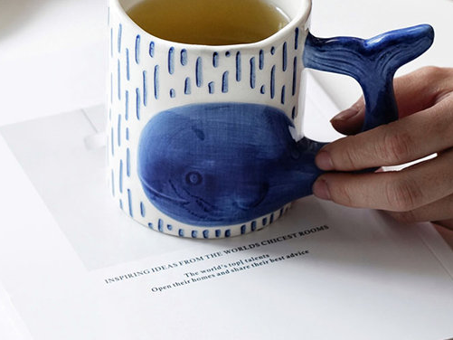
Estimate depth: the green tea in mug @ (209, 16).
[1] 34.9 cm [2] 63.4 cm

2

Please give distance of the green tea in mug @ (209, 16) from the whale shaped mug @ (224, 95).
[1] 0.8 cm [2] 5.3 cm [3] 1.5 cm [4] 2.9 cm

2

